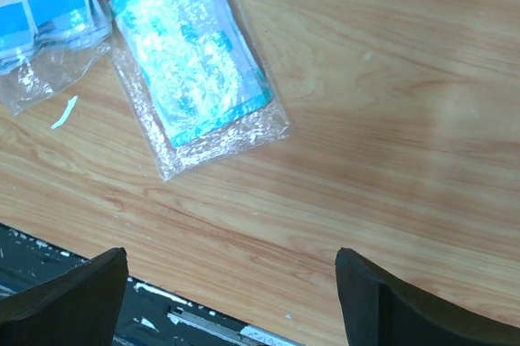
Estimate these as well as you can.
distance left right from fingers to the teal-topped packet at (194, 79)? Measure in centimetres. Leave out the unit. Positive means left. +2.2
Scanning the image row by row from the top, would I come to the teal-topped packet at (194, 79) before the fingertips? yes
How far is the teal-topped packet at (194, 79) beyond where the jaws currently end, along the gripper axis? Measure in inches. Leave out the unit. 4.3
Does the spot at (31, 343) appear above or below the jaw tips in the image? below
